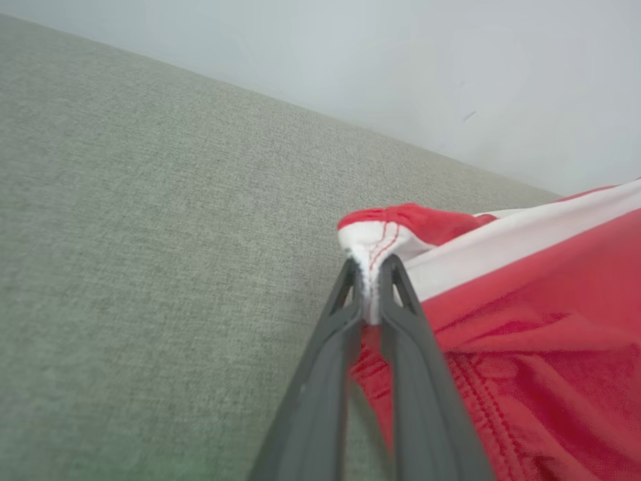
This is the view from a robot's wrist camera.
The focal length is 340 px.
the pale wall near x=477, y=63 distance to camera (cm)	38.8
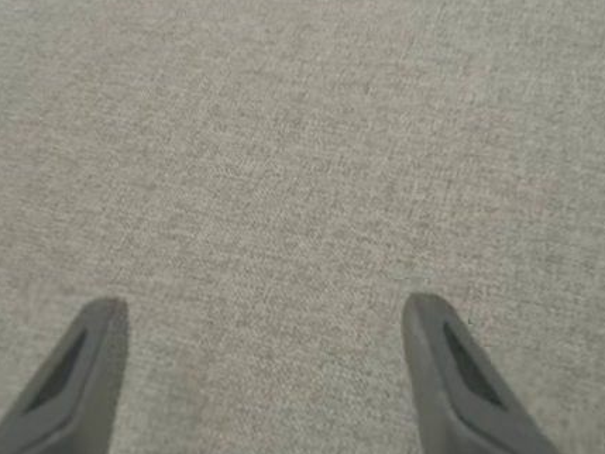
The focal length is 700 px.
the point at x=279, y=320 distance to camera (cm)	13.8
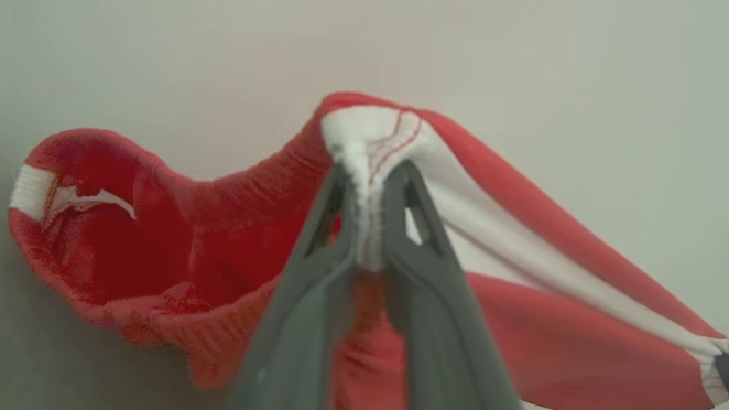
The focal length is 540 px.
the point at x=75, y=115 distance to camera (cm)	37.6
